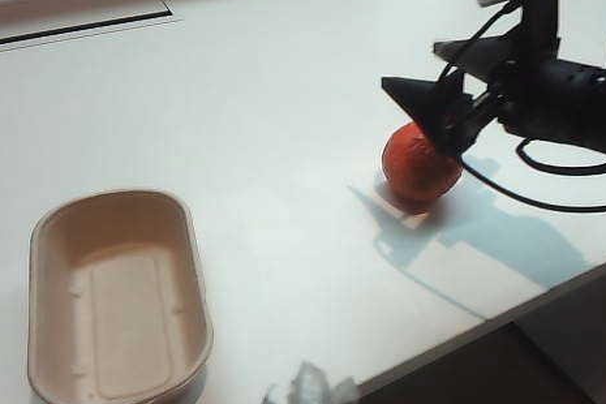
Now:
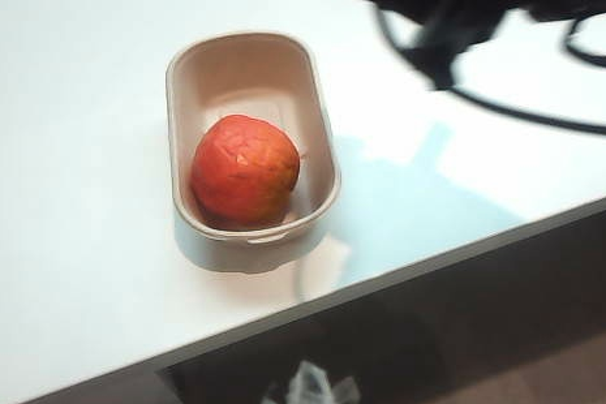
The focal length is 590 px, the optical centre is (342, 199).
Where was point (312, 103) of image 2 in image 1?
[186, 260]
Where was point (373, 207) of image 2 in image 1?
[251, 360]
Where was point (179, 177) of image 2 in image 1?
[37, 348]
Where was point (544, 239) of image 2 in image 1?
[440, 360]
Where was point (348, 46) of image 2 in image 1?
[225, 196]
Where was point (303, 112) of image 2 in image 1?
[178, 268]
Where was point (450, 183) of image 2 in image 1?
[327, 328]
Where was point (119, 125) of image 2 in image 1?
out of view
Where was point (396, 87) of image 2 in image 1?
[273, 235]
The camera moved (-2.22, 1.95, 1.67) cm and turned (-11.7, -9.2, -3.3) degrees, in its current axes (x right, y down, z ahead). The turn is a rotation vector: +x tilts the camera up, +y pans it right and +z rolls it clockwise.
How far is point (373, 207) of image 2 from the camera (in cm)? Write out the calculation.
In image 1: (251, 360)
Lens distortion: small
Without the rotation = (251, 360) rotated by (11.7, 9.2, 3.3) degrees = (343, 232)
Parallax in x = 343 - 373 = -30 px
Pixels from centre = 343 - 342 = 1 px
Depth = (focal length · move right - pixels from centre · move ahead) / parallax = (590 · (-2.22) - 1 · 1.67) / (-30) = (-1309.8 - 1.67) / (-30) = -1311.47 / (-30) = 43.7 cm
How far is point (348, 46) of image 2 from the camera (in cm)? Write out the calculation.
In image 1: (225, 196)
Lens distortion: small
Without the rotation = (225, 196) rotated by (11.7, 9.2, 3.3) degrees = (324, 71)
Parallax in y = 71 - 46 = 25 px
Pixels from centre = 71 - 199 = -128 px
Depth = (focal length · move down - pixels from centre · move ahead) / parallax = (590 · 1.95 - (-128) · 1.67) / 25 = (1150.5 - (-213.76)) / 25 = 1364.26 / 25 = 54.6 cm
